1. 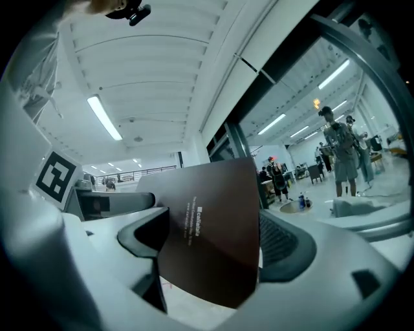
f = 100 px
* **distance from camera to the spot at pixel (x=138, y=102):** 130 cm
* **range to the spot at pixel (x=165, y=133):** 245 cm
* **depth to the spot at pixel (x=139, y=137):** 171 cm
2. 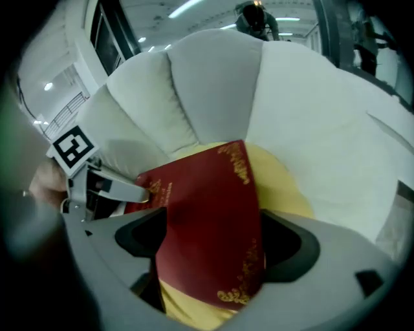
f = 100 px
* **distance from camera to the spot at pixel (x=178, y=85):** 19 cm
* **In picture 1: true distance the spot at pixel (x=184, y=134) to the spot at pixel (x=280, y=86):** 276 cm
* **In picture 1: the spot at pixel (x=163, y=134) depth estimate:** 244 cm
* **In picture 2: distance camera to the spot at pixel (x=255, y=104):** 17 cm
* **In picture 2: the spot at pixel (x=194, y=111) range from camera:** 22 cm
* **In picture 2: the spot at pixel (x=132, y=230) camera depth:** 6 cm
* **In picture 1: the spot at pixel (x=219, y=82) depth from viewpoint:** 115 cm
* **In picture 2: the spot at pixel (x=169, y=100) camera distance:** 21 cm
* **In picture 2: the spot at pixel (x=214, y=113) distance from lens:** 20 cm
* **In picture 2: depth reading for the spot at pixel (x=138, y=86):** 18 cm
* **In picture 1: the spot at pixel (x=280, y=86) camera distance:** 160 cm
